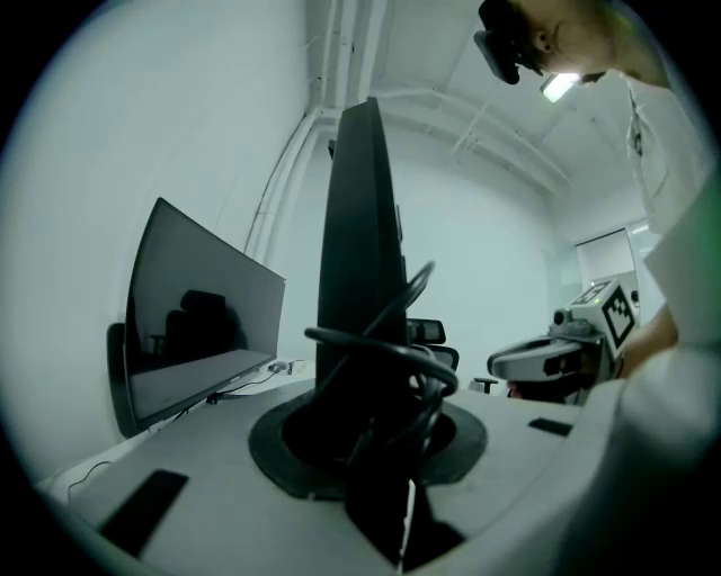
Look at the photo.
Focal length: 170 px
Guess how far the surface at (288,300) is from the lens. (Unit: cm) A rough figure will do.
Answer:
113
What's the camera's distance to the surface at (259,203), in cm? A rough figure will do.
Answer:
80
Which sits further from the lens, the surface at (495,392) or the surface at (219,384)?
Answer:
surface at (495,392)
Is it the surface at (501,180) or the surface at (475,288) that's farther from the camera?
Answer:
surface at (501,180)
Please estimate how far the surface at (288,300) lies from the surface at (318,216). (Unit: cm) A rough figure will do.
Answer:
69
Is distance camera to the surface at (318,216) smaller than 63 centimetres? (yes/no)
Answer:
No
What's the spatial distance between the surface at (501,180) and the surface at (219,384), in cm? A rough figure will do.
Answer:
328
